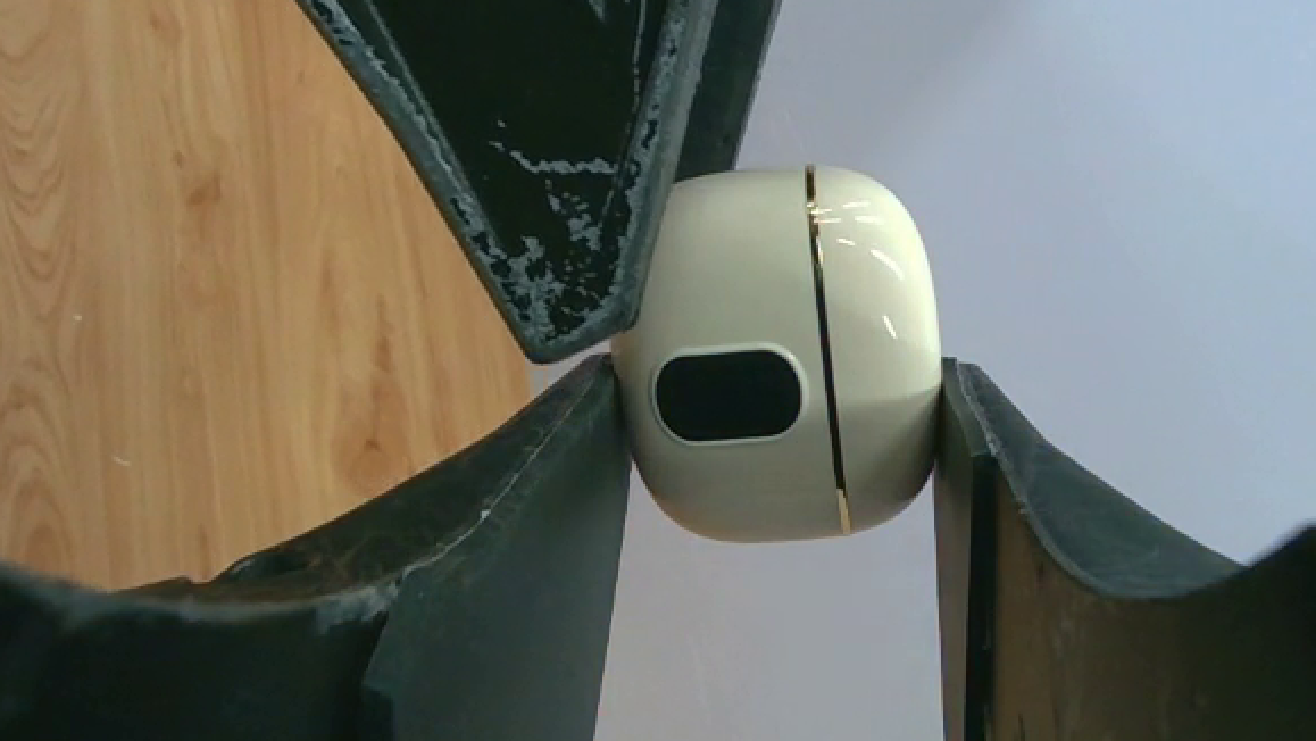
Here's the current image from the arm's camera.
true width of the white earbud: 4.2 cm
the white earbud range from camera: 12.4 cm
